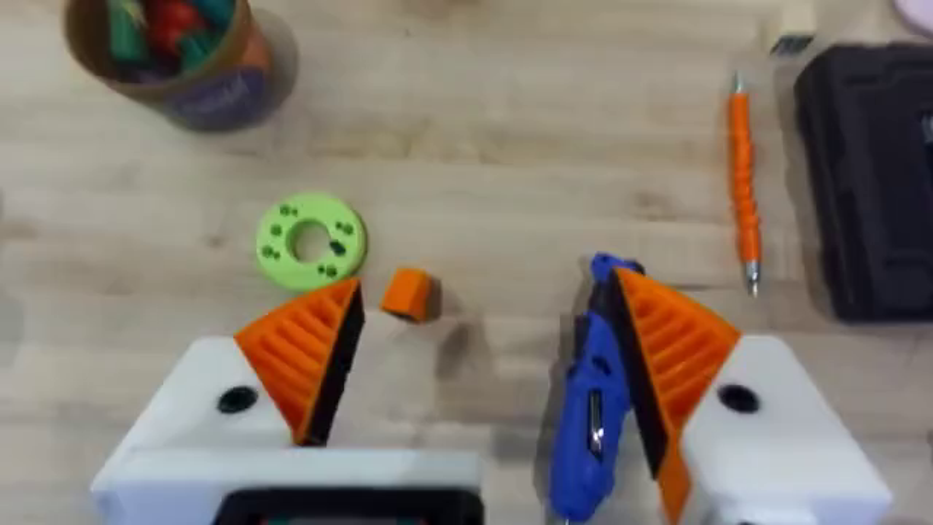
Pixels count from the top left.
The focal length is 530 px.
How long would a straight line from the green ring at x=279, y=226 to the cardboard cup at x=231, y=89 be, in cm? 11.8
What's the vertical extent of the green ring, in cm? 2.3
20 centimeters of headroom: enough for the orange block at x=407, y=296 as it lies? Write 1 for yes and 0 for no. 1
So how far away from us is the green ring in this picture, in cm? 45.1
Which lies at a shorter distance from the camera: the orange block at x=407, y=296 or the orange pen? orange block
